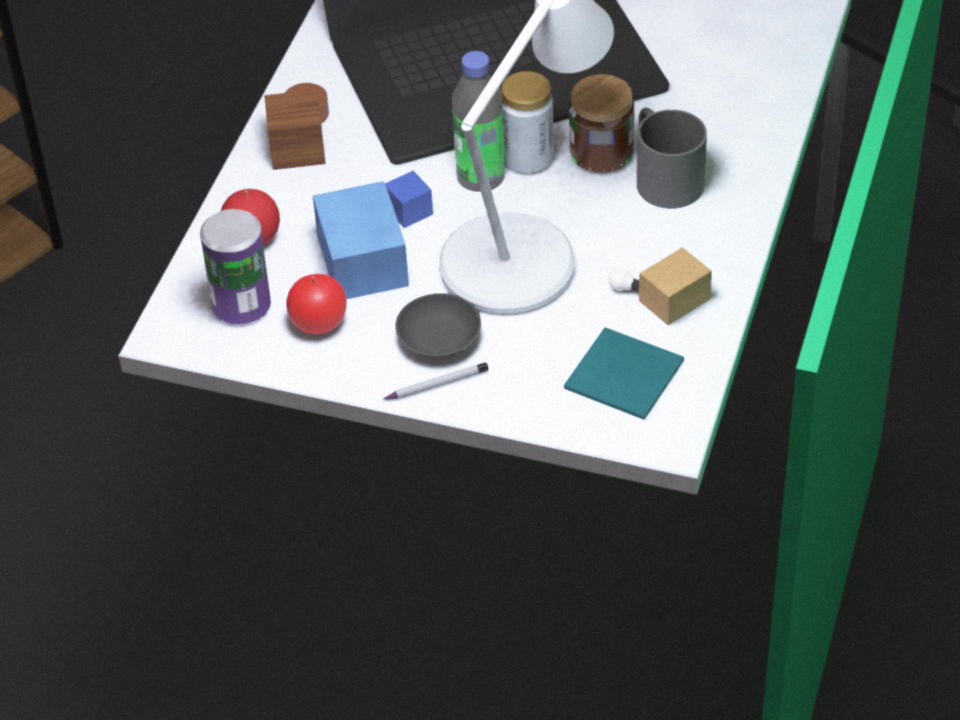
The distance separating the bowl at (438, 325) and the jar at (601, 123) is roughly 0.31 m.
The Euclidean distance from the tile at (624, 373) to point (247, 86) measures 1.84 m.
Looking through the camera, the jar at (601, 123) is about 2.68 m away.
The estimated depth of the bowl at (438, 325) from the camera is 2.58 m.
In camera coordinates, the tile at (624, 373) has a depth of 2.52 m.
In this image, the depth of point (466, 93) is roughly 2.63 m.
